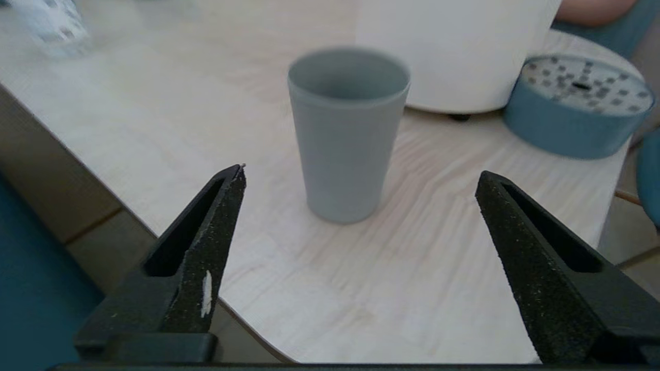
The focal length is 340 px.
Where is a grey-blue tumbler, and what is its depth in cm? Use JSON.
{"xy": [348, 132], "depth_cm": 21.6}
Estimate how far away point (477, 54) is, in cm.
32.4
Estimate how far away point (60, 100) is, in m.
0.462
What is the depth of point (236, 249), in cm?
27.3
